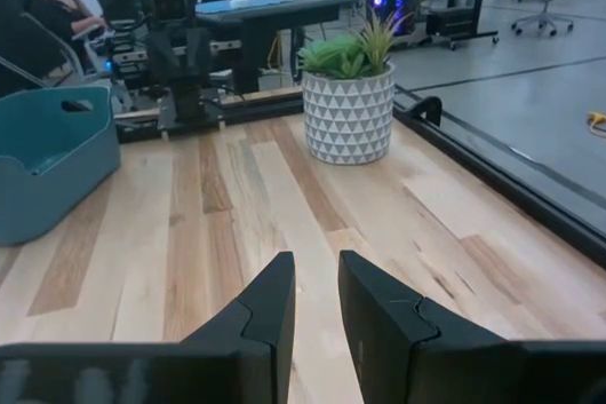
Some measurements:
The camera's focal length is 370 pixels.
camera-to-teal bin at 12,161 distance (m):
0.399
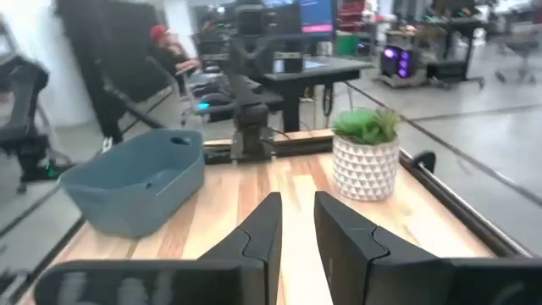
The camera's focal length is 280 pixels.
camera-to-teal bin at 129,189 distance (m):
0.454
